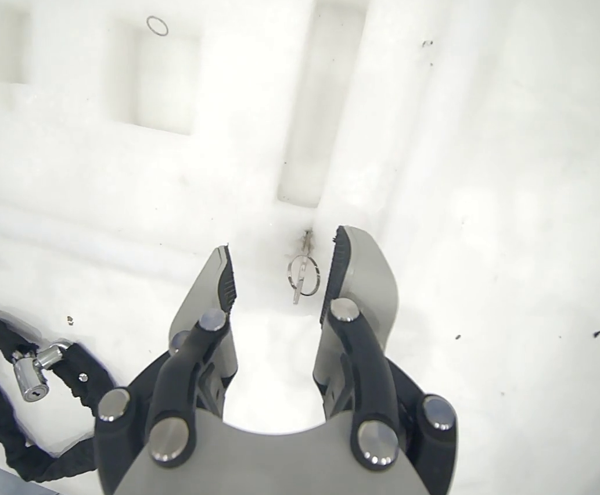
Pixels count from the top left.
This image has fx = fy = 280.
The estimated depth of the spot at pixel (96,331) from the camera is 0.223 metres.
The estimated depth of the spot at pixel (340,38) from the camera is 0.130 metres.
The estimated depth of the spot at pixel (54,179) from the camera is 0.153 metres.
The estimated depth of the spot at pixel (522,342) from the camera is 0.193 metres.
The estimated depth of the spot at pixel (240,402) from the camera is 0.234 metres.
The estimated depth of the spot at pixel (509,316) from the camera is 0.189 metres.
